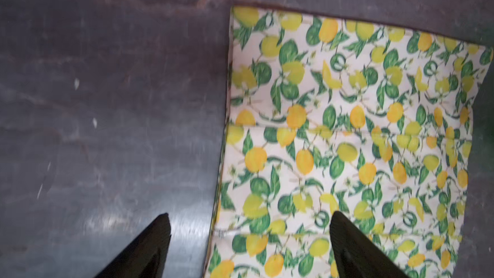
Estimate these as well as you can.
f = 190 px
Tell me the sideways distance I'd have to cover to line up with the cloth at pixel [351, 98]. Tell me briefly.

0.116 m to the right, roughly.

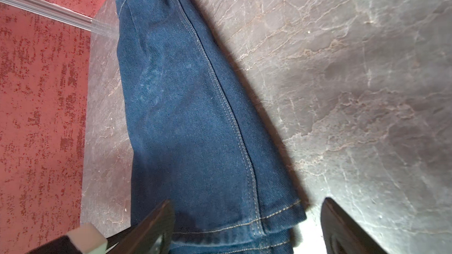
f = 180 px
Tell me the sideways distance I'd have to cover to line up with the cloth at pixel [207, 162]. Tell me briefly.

0.043 m to the left, roughly.

